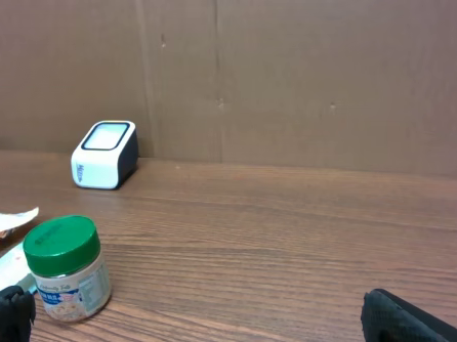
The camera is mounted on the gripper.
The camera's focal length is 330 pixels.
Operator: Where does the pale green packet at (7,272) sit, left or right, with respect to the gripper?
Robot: From what I can see, left.
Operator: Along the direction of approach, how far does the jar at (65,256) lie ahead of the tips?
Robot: About 6.4in.
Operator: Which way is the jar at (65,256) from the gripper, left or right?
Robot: From what I can see, left.
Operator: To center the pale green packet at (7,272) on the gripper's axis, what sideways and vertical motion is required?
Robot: You'd move 8.4in to the left and 6.5in down.
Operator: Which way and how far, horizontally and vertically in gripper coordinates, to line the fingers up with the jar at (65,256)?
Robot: Go 4.8in to the left and 4.2in down.
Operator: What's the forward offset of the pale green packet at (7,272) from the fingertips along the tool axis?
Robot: About 8.3in, forward only.
